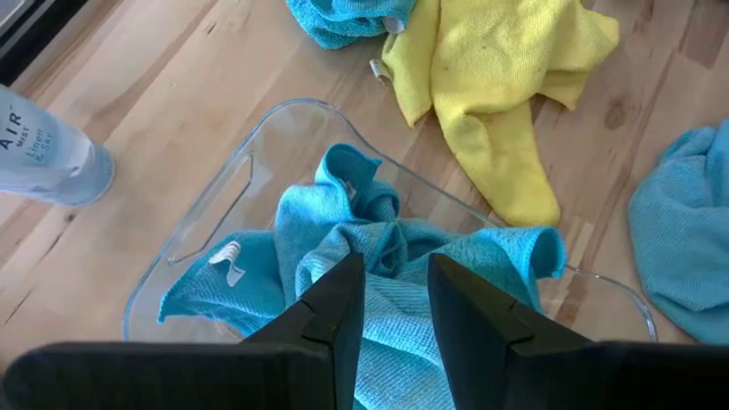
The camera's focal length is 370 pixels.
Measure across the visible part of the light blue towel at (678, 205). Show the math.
Real size ≈ 17.0 cm
Endpoints: (678, 138), (678, 325)
Size in the image = 325 - 138 = 187 px
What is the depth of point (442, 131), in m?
0.332
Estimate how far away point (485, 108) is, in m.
0.305
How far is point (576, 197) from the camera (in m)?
0.329
